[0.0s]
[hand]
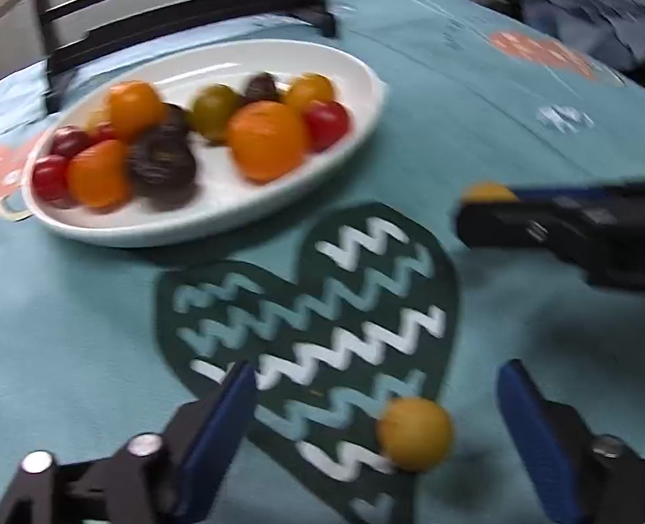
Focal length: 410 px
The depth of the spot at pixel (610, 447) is 61 mm.
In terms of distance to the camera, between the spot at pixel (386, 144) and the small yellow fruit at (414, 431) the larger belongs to the spot at pixel (386, 144).
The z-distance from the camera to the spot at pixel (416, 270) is 191 mm.
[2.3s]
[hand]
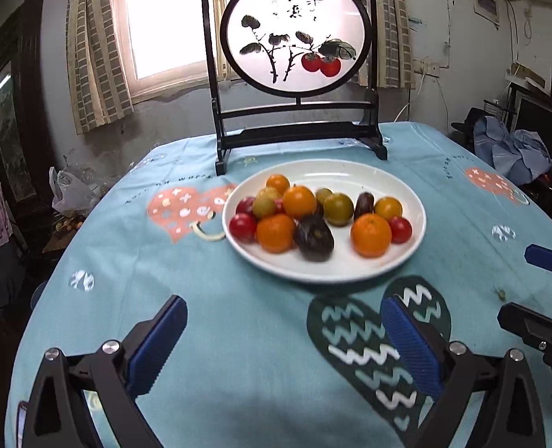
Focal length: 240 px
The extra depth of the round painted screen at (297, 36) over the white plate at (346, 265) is 129 mm.
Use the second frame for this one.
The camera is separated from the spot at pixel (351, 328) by 193 mm.
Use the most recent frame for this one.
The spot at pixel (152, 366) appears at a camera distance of 70 mm.
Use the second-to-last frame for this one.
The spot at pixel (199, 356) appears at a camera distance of 166 mm.
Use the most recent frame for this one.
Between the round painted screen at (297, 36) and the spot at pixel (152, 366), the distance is 530 mm.
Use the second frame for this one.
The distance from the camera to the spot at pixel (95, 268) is 262 mm.
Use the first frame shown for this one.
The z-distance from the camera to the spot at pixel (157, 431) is 143 mm.
